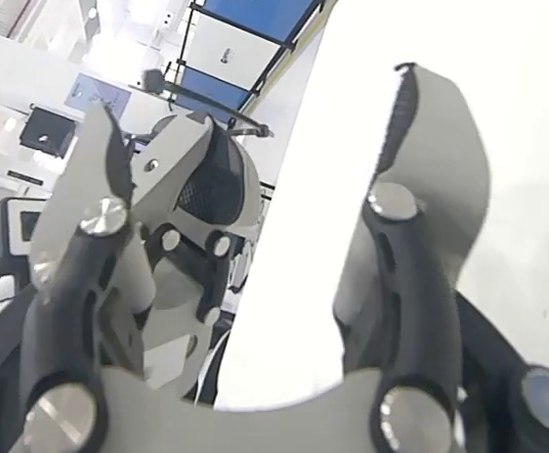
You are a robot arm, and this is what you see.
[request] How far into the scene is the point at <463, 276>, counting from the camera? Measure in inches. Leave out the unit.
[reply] 10.0
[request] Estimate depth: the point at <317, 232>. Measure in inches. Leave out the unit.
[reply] 18.5
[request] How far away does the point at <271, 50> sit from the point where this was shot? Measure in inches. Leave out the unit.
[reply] 159.3
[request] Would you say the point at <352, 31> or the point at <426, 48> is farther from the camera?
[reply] point at <352, 31>
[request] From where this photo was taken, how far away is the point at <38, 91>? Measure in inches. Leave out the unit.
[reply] 189.5
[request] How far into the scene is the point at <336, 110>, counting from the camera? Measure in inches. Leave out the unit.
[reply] 20.4
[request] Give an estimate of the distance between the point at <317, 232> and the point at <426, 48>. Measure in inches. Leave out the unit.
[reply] 8.0
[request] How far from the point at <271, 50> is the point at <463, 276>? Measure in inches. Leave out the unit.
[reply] 163.2
